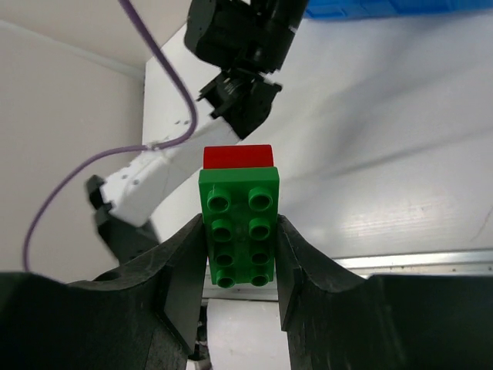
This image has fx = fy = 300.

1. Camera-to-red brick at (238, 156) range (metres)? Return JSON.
{"value_m": 0.134}
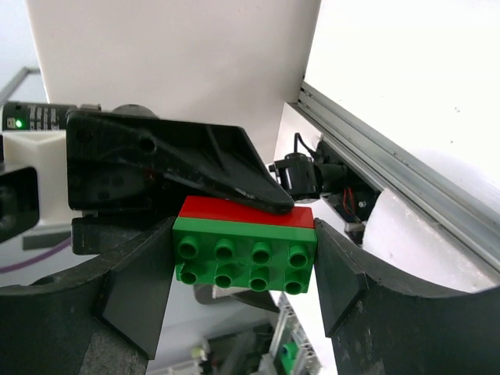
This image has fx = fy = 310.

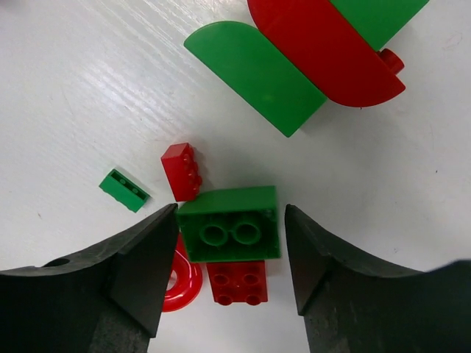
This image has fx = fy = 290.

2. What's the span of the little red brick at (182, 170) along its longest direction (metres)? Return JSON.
{"value_m": 0.028}
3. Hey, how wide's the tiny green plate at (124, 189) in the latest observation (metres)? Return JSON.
{"value_m": 0.012}
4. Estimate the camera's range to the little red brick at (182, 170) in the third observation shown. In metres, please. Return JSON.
{"value_m": 0.131}
